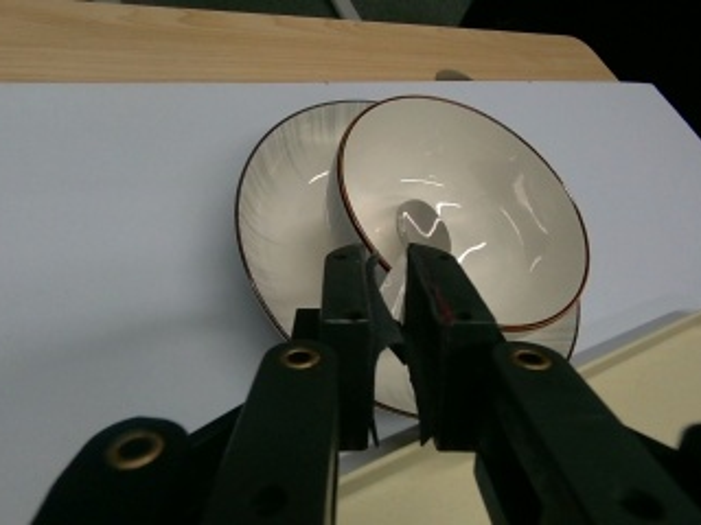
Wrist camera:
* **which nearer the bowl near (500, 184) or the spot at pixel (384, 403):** The spot at pixel (384, 403).
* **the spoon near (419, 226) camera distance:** 8.8in.
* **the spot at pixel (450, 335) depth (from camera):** 3.0in.
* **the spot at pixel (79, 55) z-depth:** 11.0in.
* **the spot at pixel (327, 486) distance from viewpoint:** 1.9in.
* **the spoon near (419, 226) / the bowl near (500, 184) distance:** 1.8in.
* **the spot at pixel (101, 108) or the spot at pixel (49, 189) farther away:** The spot at pixel (101, 108).
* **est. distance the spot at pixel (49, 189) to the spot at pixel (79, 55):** 4.7in.
